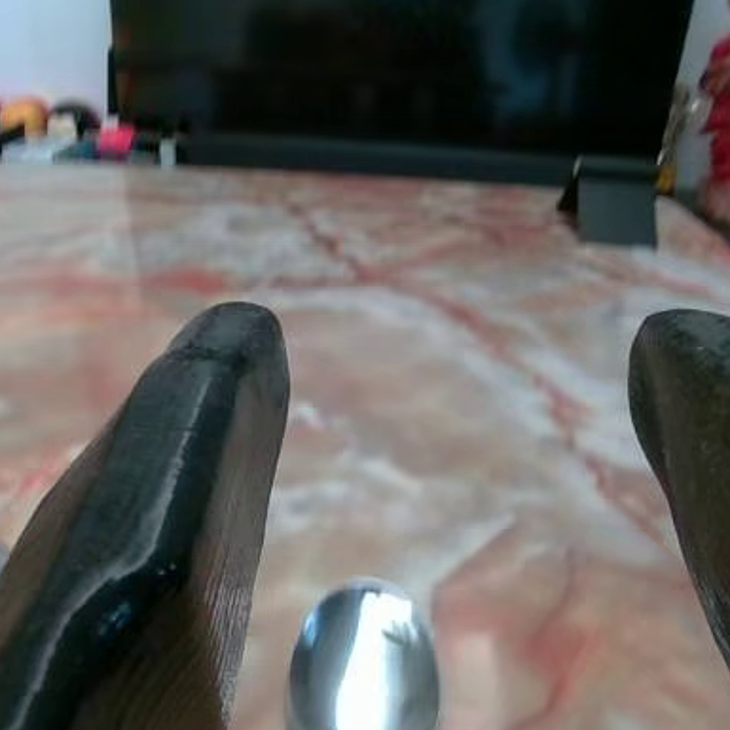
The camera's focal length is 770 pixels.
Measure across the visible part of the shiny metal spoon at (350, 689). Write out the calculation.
Physical size ≈ 4.2 cm
Edge pixels: (289, 689), (438, 689)
Apparent size = 438 − 289 = 149 px
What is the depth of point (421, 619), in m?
0.239
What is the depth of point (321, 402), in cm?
37.5
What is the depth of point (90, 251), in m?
0.572
